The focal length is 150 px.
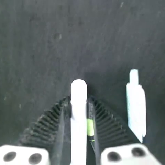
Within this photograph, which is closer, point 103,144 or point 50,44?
point 103,144

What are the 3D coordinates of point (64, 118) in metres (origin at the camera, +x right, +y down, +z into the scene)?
(-0.013, 0.025, 0.110)

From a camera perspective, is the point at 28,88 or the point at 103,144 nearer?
the point at 103,144

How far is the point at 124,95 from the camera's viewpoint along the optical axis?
125mm

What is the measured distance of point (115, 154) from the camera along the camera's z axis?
0.076 m

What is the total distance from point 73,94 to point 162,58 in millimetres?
74

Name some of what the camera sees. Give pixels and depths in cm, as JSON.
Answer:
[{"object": "white pen", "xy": [78, 94], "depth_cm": 12.1}]

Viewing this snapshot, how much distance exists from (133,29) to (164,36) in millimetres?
24

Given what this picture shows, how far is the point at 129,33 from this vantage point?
4.48 inches

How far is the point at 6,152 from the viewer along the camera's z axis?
77 millimetres

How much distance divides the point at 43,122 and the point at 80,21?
7.6 centimetres

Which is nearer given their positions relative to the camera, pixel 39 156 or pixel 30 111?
pixel 39 156

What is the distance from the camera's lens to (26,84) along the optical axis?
0.128 meters

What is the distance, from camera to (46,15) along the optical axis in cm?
11.5

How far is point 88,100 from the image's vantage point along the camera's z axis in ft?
0.405

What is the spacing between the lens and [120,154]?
2.92 inches

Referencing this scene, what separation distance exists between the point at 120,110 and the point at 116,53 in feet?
0.155

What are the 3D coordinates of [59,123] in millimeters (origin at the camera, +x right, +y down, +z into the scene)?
(-14, 26, 100)
